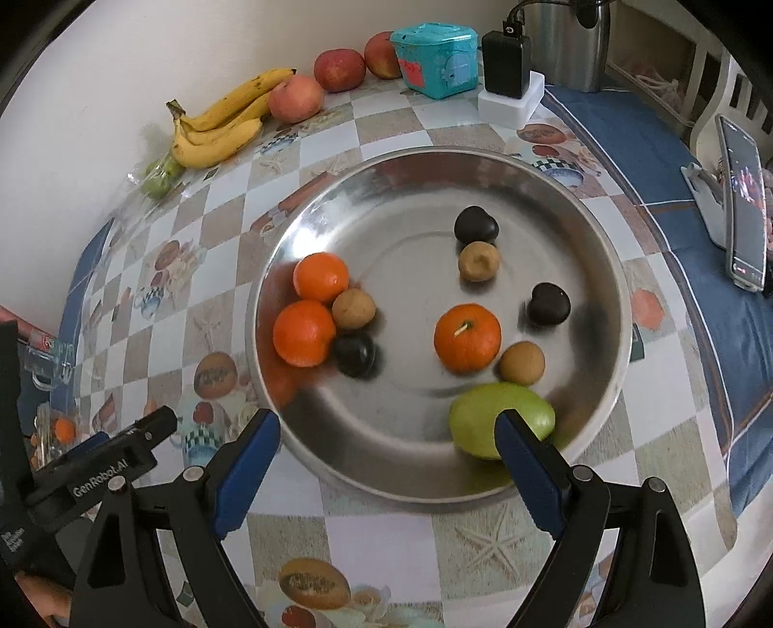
If the image were displayed upside down on a monitor, which of the green fruit near (473,413) or the white block near (497,109) would a viewer see further down the screen?

The white block.

If you crop this photo from the bottom edge upward, is the green fruit near (473,413) the last of the two to be cut away, compared with the small tan fruit near (479,258)?

No.

If this scene were split into depth-ordered layers for compositing, would the layer for the white block near (497,109) sit above the layer for the green fruit near (473,413)?

No.

